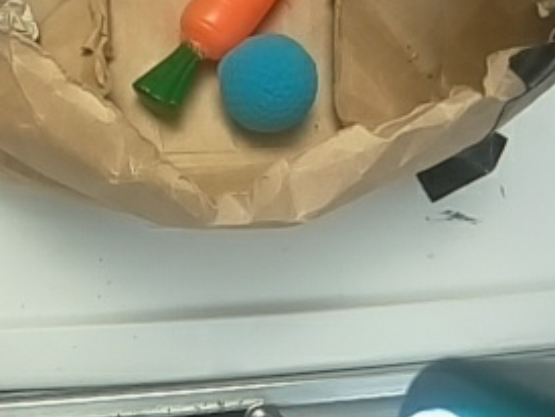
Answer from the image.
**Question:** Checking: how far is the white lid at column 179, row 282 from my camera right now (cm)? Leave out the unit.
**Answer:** 29.3

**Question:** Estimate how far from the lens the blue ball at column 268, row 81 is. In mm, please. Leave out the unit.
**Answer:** 272

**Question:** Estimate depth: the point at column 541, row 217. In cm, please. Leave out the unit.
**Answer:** 33.1

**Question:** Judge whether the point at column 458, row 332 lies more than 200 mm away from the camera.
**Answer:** Yes

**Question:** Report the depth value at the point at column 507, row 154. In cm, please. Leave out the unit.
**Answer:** 33.0

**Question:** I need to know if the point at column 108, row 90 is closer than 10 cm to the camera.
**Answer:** No

